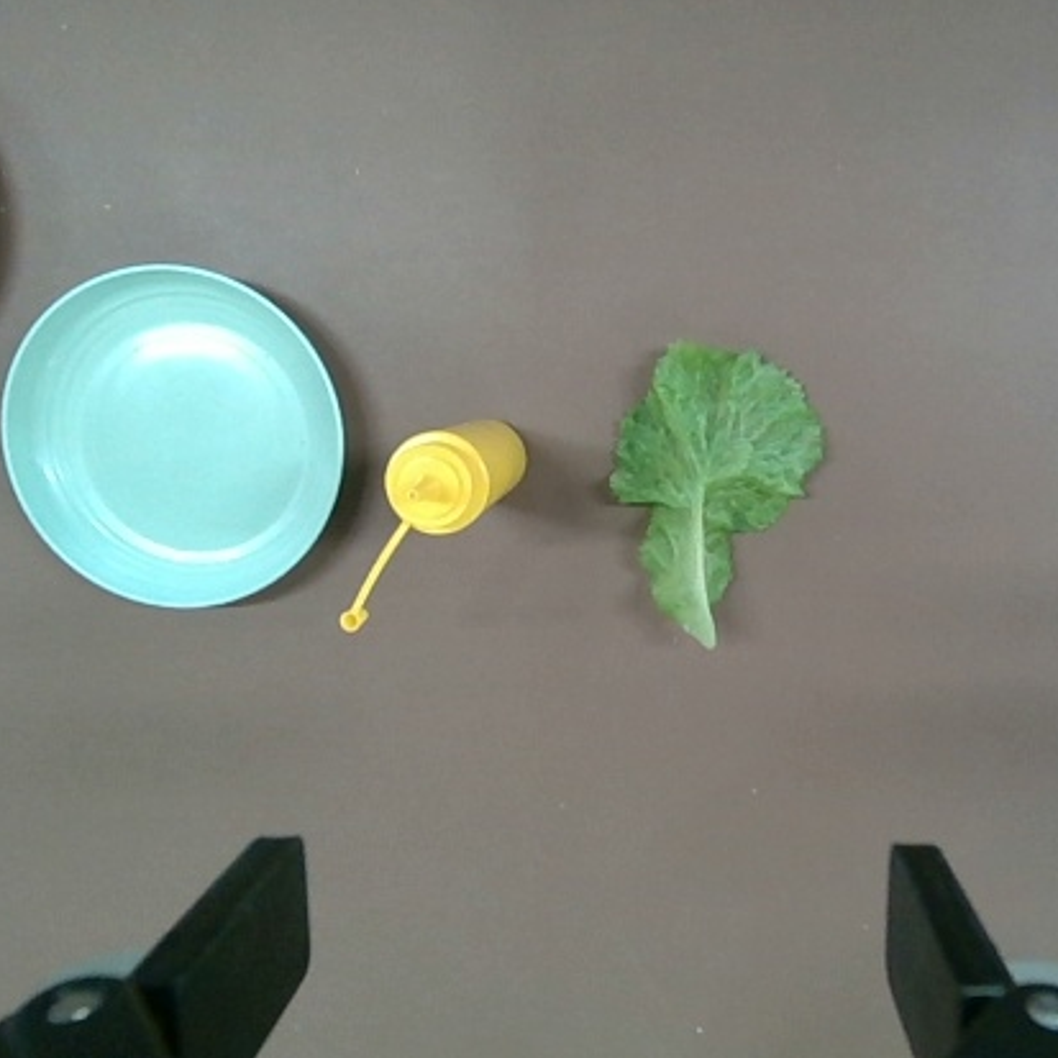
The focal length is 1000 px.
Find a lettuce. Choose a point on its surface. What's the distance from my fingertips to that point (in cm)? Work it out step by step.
Where the fingertips would meet: at (607, 867), depth ≈ 16.4 cm
Lettuce: at (716, 464), depth ≈ 57.4 cm
Ahead = object depth - fingertip depth = 57.4 - 16.4 = 41.0 cm
Right of the fingertips ≈ 3.6 cm
Down from the fingertips ≈ -8.4 cm
Total distance = sqrt(ahead^2 + right^2 + down^2) = sqrt(41.0^2 + 3.6^2 + (-8.4)^2) = 42.0 cm
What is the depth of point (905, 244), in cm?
57.4
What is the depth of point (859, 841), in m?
0.63
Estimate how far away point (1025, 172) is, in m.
0.57
